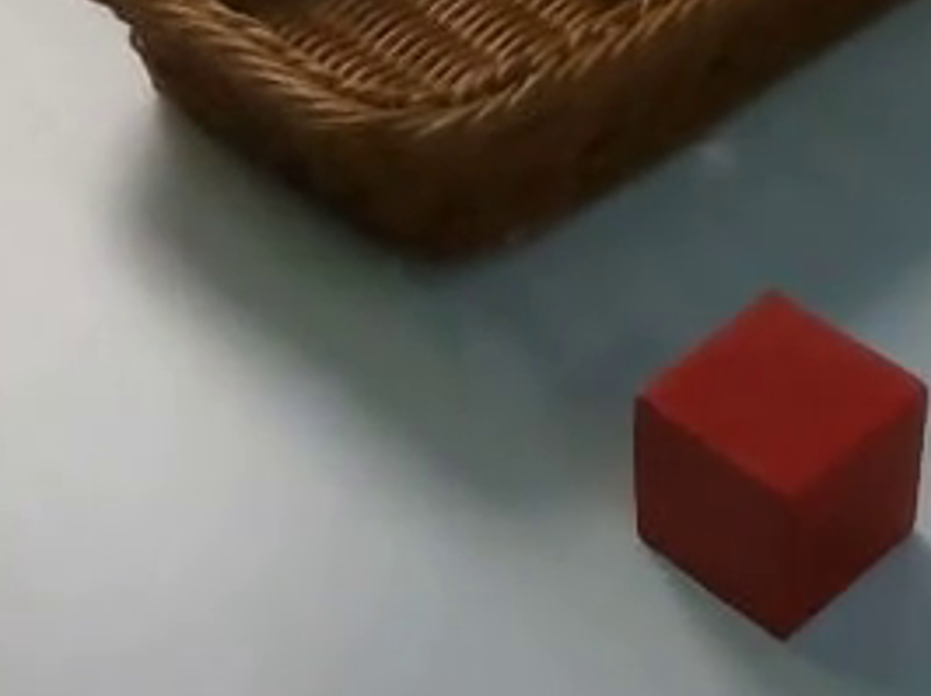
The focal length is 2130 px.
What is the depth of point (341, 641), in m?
0.515
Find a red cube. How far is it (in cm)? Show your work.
Pixel: (785, 456)
Opposite edges: (693, 576), (863, 344)
Size in the image = √((863 − 693)² + (576 − 344)²) = 288 px
Physical size ≈ 6.9 cm
Distance = focal length × physical size / size in the image = 2130 × 6.9 / 288 = 51.0 cm
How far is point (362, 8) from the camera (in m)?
0.671
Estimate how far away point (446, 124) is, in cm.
53.2
